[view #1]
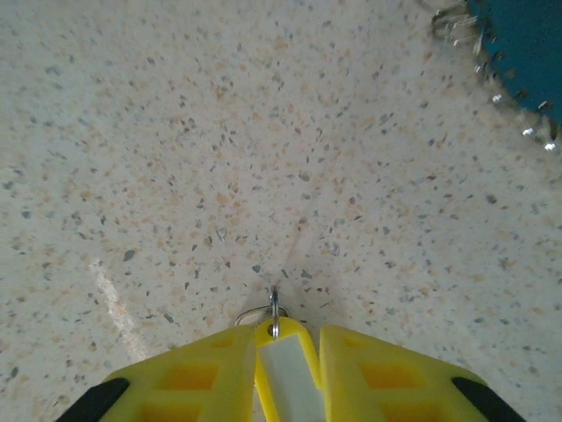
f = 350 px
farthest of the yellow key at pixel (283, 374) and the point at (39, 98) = point at (39, 98)
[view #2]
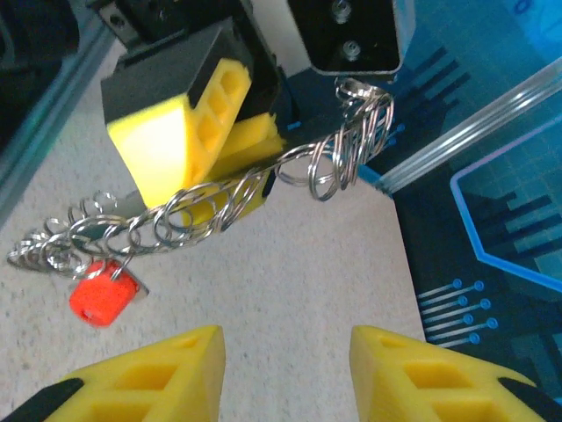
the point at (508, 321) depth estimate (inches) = 23.9
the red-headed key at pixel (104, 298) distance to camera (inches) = 5.4
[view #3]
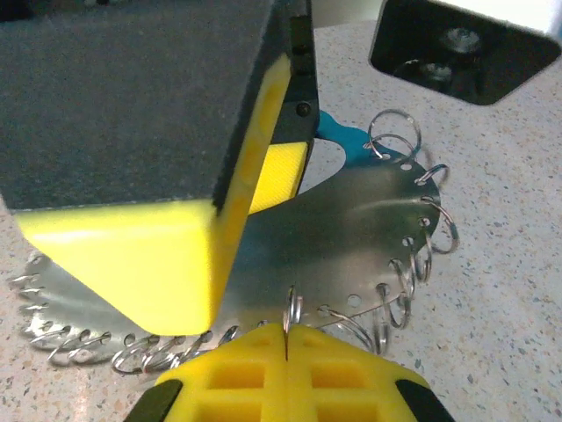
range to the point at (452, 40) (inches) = 3.6
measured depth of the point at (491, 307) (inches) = 7.8
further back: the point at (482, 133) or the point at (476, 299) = point at (482, 133)
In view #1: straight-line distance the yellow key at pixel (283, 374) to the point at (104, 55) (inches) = 6.2
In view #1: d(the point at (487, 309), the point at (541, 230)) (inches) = 1.4
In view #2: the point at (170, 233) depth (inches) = 4.7
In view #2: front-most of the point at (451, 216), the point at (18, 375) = point at (18, 375)
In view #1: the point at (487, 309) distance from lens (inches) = 4.6
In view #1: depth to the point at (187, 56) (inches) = 6.1
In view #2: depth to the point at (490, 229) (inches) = 27.3
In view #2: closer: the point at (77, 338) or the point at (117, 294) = point at (117, 294)
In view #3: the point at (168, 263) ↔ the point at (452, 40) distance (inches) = 3.6
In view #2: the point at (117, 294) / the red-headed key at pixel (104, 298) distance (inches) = 0.2
